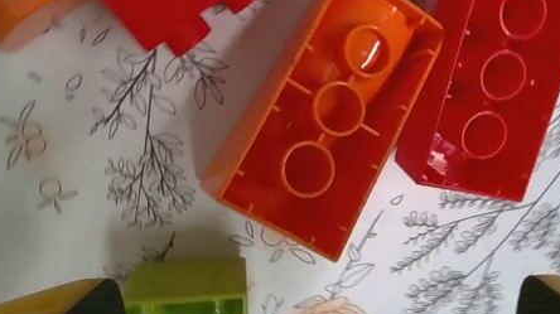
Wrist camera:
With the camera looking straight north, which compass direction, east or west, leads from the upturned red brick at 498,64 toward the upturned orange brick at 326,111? west
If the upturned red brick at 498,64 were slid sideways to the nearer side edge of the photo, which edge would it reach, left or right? right
